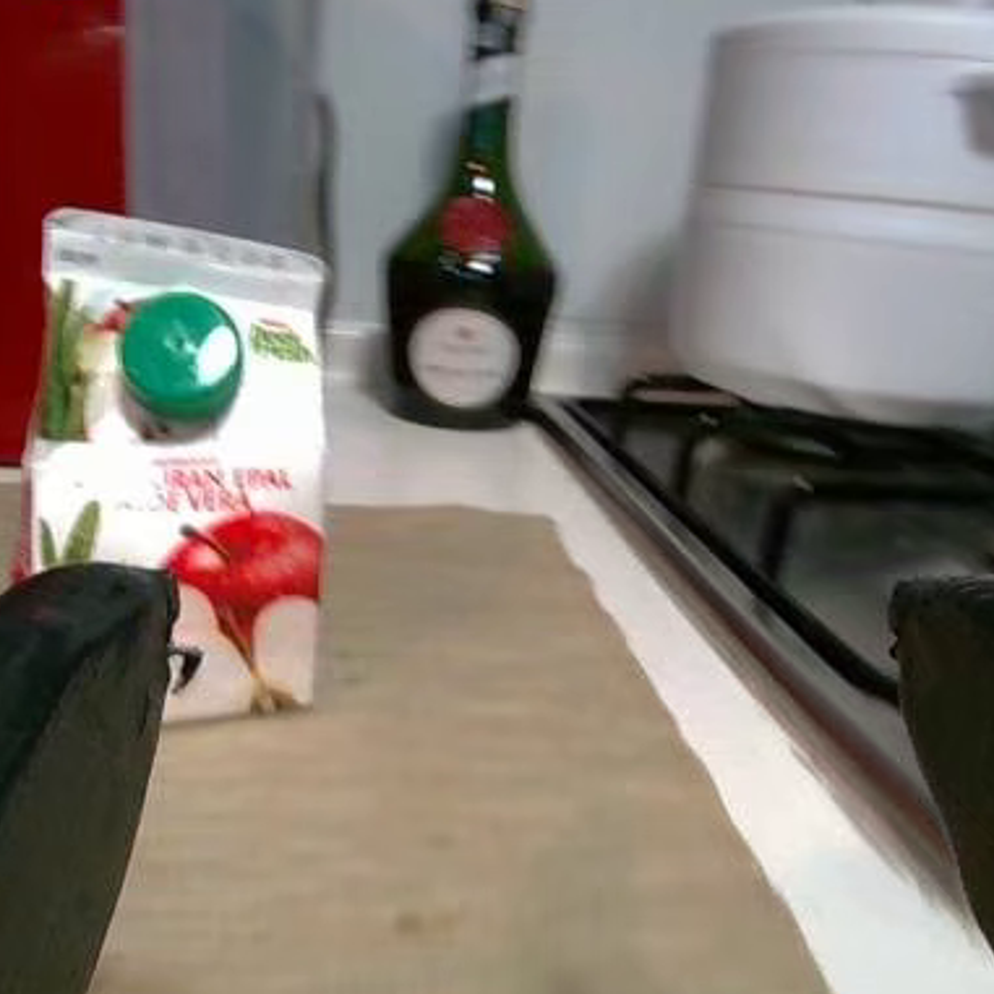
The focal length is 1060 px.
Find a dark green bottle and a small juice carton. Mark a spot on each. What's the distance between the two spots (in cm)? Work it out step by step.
Dark green bottle: at (473, 241), depth ≈ 56.0 cm
Small juice carton: at (178, 497), depth ≈ 23.9 cm
Offset in the image plane ≈ 15.3 cm
Depth offset = 56.0 − 23.9 = 32.1 cm
Total distance = √(offset in the image plane² + depth offset²) = √(15.3² + 32.1²) = 35.6 cm
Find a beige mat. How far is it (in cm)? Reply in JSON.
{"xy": [434, 851], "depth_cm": 21.4}
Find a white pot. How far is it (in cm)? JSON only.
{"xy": [906, 186], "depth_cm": 43.9}
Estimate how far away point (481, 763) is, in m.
0.25
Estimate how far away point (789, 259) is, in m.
0.47
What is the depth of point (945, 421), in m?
0.47
